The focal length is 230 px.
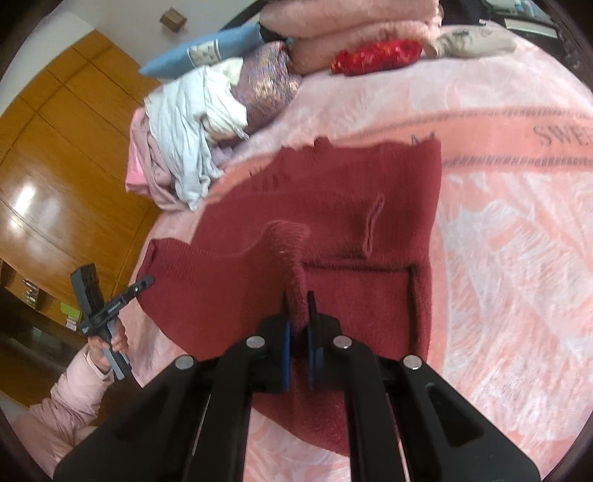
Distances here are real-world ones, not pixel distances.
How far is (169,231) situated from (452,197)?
793 mm

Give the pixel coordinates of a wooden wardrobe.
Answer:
(56, 185)

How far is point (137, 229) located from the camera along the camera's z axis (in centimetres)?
164.0

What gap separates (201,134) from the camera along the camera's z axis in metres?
0.543

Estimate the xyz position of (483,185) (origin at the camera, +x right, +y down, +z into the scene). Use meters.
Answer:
(0.218, -0.067, 0.195)

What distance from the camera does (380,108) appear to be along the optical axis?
36.9cm

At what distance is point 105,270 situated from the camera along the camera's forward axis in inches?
53.83

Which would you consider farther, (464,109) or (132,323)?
(132,323)

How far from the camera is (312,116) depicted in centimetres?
50.3

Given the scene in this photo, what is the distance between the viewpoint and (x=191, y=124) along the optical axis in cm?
51.1

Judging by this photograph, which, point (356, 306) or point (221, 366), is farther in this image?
point (356, 306)

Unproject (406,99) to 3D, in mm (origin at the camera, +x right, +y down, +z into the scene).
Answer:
(210, -276, 339)

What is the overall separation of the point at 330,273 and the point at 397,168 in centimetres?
15.1

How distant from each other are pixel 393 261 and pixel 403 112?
0.966ft

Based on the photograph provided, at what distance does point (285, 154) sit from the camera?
1.341ft

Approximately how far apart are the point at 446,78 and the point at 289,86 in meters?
0.501

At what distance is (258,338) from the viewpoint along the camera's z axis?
7.9 cm

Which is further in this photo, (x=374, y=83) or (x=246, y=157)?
(x=246, y=157)
